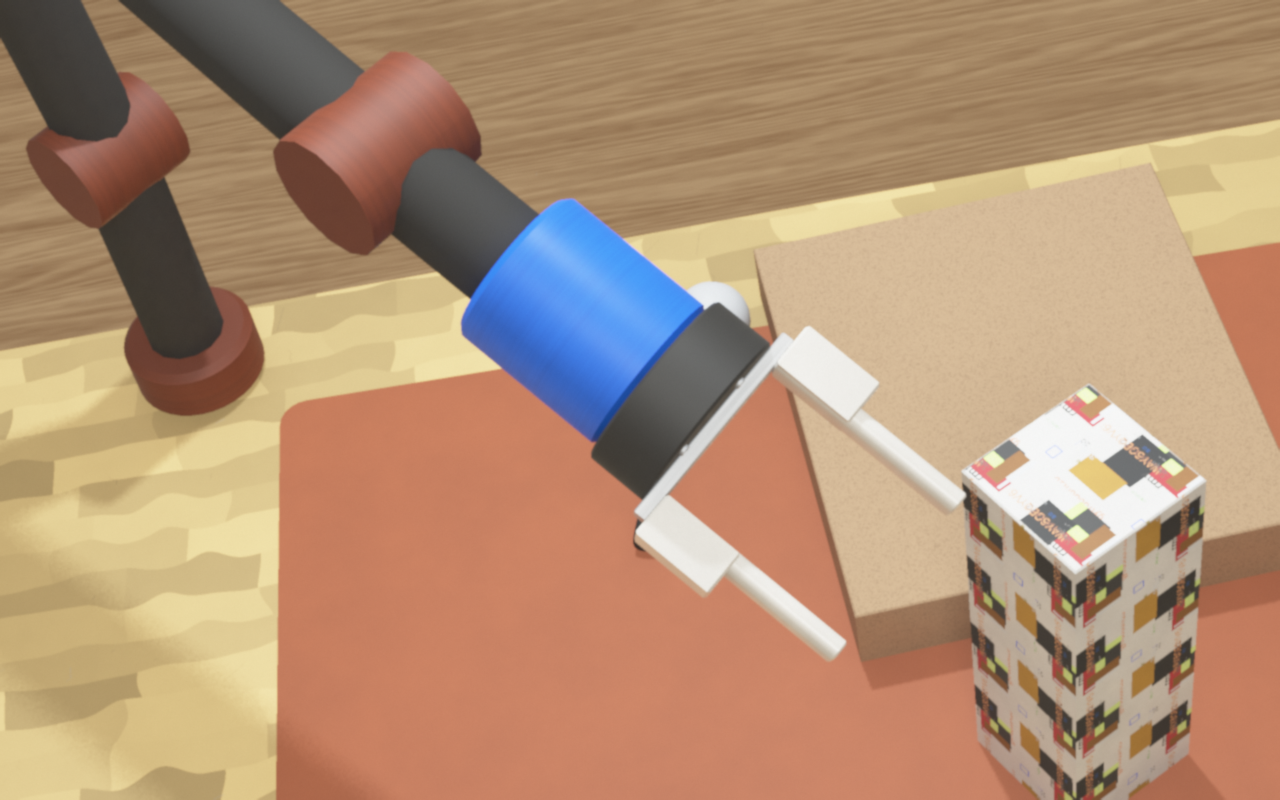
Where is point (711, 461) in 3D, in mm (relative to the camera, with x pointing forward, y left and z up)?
(1271, -38, -33)

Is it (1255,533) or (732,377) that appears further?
(1255,533)

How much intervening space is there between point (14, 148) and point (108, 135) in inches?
51.40

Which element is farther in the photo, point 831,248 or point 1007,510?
point 831,248

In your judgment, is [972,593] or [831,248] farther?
[831,248]

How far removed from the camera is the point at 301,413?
1.33 meters

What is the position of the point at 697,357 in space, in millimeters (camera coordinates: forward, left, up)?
(904, -22, 16)

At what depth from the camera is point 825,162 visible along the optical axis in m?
2.27

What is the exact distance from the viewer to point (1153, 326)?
1236mm

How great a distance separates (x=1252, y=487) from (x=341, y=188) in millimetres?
494

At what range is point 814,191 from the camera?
88.59 inches

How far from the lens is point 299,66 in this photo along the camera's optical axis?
37.36 inches

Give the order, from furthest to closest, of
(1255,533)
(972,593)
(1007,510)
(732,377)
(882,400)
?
(882,400) > (1255,533) > (972,593) > (1007,510) > (732,377)

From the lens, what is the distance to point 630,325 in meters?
0.91

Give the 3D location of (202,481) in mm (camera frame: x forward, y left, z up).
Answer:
(1314, 240, -45)

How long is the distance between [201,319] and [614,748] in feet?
1.14

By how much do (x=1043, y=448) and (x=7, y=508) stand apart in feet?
2.03

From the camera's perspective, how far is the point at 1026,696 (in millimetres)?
1055

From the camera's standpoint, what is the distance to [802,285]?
1288 mm

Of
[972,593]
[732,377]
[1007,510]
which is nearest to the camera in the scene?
[732,377]

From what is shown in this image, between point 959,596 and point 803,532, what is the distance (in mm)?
112

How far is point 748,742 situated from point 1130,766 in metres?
0.18

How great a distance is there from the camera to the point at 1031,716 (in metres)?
1.06
